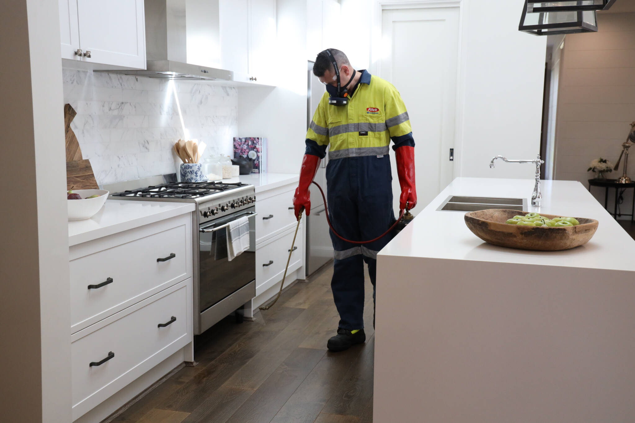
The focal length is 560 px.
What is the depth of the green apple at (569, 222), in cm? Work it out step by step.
Edges: (557, 222), (579, 222)
Physical size ≈ 6.7 cm
Size in pixels = 579 - 557 = 22 px
Depth = focal length * physical size / size in pixels = 560 * 6.7 / 22 = 170.5 cm
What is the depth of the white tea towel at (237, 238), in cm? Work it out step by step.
Edges: (246, 216), (228, 261)
Physical size ≈ 26.9 cm
Size in pixels = sqrt((246 - 228)^2 + (261 - 216)^2) = 48 px
Depth = focal length * physical size / size in pixels = 560 * 26.9 / 48 = 313.8 cm
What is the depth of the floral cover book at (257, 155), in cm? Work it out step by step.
Edges: (253, 137), (253, 172)
Physical size ≈ 28.0 cm
Size in pixels = 172 - 137 = 35 px
Depth = focal length * physical size / size in pixels = 560 * 28.0 / 35 = 448.0 cm
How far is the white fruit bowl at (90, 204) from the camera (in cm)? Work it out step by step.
Edges: (67, 200), (106, 200)
Physical size ≈ 15.4 cm
Size in pixels = 106 - 67 = 39 px
Depth = focal length * physical size / size in pixels = 560 * 15.4 / 39 = 221.1 cm
